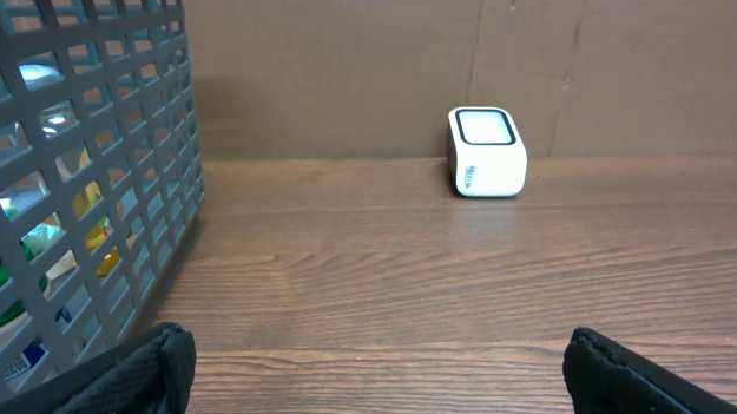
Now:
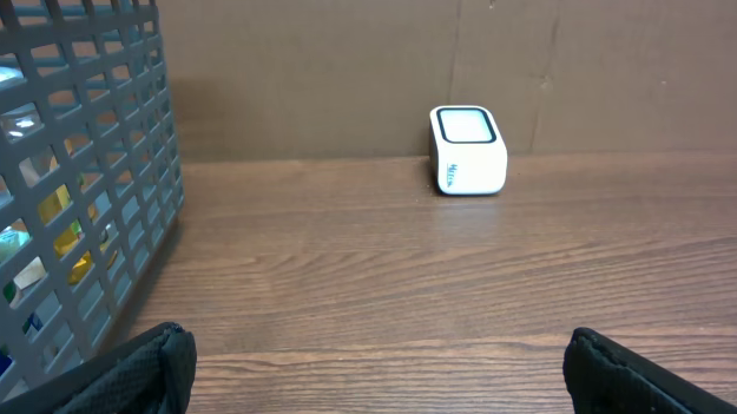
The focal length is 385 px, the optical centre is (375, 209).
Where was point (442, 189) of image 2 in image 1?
[460, 191]
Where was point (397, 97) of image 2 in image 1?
[416, 97]
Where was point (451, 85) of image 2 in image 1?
[469, 86]
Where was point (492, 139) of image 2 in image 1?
[511, 141]
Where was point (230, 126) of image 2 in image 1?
[249, 125]
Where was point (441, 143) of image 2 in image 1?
[460, 144]
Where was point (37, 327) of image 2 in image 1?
[66, 319]
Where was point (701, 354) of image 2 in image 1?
[729, 365]
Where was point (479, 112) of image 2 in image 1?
[498, 114]
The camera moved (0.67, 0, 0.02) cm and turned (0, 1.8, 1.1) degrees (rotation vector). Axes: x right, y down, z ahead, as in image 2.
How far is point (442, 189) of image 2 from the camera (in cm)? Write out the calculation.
In image 1: (460, 191)
Lens distortion: small
Without the rotation = (460, 191) rotated by (0, -1.8, -1.1) degrees = (447, 190)
Shift in x = 447 - 442 = 5 px, too small to triangulate
Depth ≈ 50.0 cm
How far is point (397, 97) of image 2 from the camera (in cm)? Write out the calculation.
In image 1: (416, 97)
Lens distortion: small
Without the rotation = (416, 97) rotated by (0, -1.8, -1.1) degrees = (402, 97)
Shift in x = 402 - 397 = 5 px, too small to triangulate
Depth ≈ 58.6 cm
